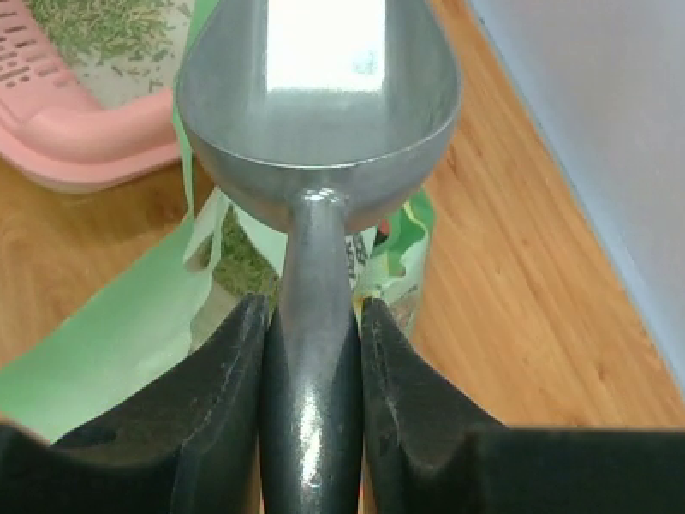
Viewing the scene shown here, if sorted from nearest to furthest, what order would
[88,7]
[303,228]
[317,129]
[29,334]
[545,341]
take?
1. [303,228]
2. [317,129]
3. [29,334]
4. [88,7]
5. [545,341]

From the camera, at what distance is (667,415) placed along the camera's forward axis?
688 mm

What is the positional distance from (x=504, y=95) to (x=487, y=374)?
325 mm

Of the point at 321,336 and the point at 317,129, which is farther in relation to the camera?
the point at 317,129

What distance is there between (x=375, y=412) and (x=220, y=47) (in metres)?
0.13

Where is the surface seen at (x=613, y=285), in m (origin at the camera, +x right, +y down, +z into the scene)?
(0.293, 0.030, 0.718)

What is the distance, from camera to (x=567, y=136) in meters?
0.75

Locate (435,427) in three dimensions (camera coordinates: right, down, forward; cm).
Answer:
(1.1, 2.0, 8.0)

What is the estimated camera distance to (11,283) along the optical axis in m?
0.46

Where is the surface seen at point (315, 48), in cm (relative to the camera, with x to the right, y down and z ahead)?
(-0.8, -6.0, 19.0)

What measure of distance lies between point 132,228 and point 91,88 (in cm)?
12.2

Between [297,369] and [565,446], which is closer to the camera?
[565,446]

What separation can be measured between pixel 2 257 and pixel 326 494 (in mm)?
430

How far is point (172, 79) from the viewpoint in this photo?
1.849 ft

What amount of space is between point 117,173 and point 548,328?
435mm

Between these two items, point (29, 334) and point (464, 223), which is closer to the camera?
point (29, 334)

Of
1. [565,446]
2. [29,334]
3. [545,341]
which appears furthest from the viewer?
[545,341]

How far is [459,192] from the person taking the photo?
0.67 metres

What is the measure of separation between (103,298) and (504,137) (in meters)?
0.53

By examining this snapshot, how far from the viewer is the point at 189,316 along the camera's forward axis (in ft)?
1.13

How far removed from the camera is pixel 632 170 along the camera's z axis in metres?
0.70

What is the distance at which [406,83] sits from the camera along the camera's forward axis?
0.611 feet

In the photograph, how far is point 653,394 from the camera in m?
0.69
